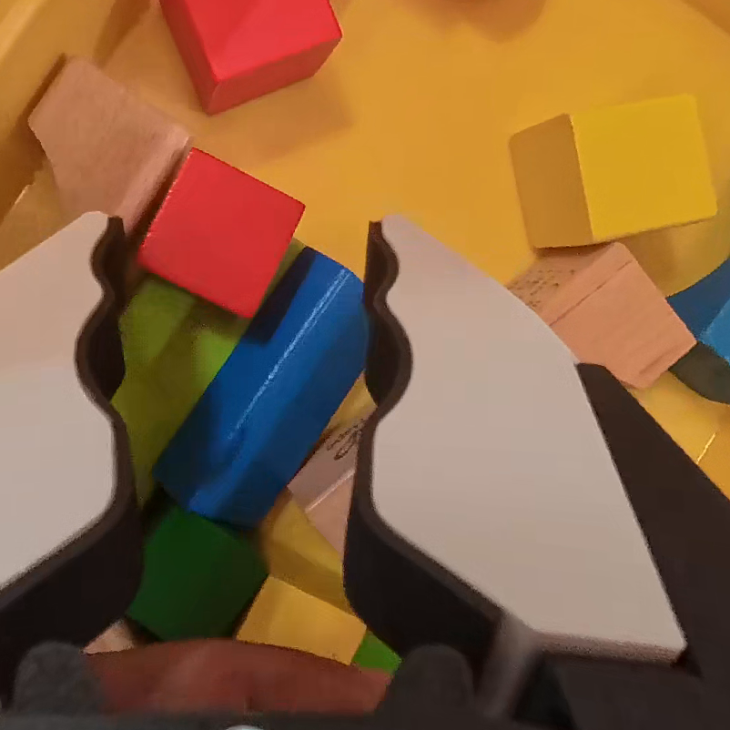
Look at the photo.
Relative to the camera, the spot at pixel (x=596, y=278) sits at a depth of 16.8 cm.
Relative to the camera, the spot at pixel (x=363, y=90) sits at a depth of 17.8 cm.
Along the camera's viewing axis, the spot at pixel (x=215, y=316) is 15.7 cm out.
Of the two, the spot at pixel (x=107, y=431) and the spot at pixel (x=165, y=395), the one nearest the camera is the spot at pixel (x=107, y=431).
